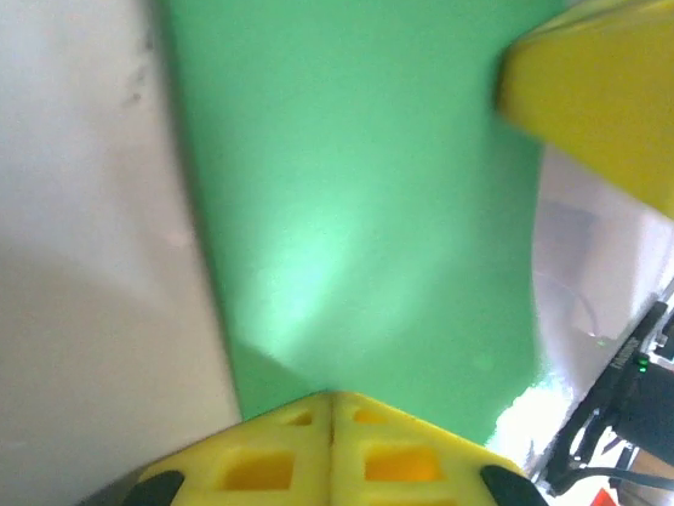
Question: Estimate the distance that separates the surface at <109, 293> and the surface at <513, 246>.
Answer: 110 mm

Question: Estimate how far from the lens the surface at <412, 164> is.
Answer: 86 mm

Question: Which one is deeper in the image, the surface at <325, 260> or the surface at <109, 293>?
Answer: the surface at <325, 260>

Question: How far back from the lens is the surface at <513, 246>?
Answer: 133 mm

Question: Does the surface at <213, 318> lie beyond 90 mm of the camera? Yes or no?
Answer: no

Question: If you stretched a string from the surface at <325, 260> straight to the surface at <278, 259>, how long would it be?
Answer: 10 mm

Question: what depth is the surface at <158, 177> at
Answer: 52 mm

